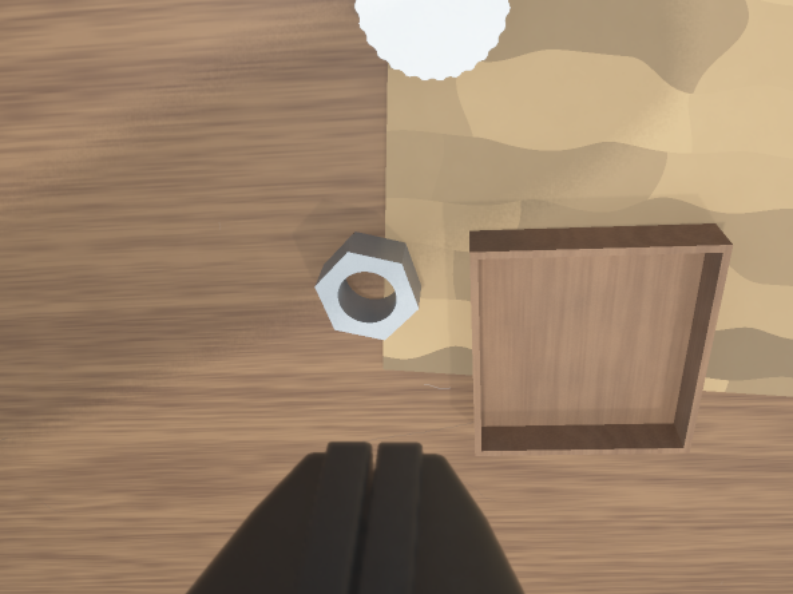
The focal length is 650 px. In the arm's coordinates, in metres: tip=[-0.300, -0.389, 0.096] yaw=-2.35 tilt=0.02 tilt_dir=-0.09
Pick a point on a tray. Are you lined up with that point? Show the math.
Tray: pixel (593, 336)
Spot straight below the gripper: (433, 123)
Gap right in the image ≈ 0.074 m
Gap up in the image ≈ -0.096 m
Image right, in the arm's axes = (cos(yaw), sin(yaw)) = (cos(-2.35), sin(-2.35)) = (-0.703, -0.711)
Image up, in the arm's axes = (-sin(yaw), cos(yaw)) = (0.711, -0.703)
Move = gap right · image right + gap up · image up = 0.074 · (-0.703, -0.711) + (-0.096) · (0.711, -0.703) = (-0.120, 0.015) m
Target = tip + move = (-0.300, -0.389) + (-0.120, 0.015) = (-0.420, -0.374) m
Distance to move = √((-0.120)² + 0.015²) = 0.121 m
Lined up (within 0.02 m)? 0.121 ≥ 0.02, so no
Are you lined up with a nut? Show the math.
Nut: pixel (361, 308)
Spot straight below the gripper: (433, 123)
Gap right in the image ≈ -0.032 m
Gap up in the image ≈ -0.079 m
Image right, in the arm's axes = (cos(yaw), sin(yaw)) = (cos(-2.35), sin(-2.35)) = (-0.703, -0.711)
Image up, in the arm's axes = (-sin(yaw), cos(yaw)) = (0.711, -0.703)
Move = gap right · image right + gap up · image up = -0.032 · (-0.703, -0.711) + (-0.079) · (0.711, -0.703) = (-0.034, 0.078) m
Target = tip + move = (-0.300, -0.389) + (-0.034, 0.078) = (-0.334, -0.311) m
Distance to move = √((-0.034)² + 0.078²) = 0.085 m
Lined up (within 0.02 m)? 0.085 ≥ 0.02, so no
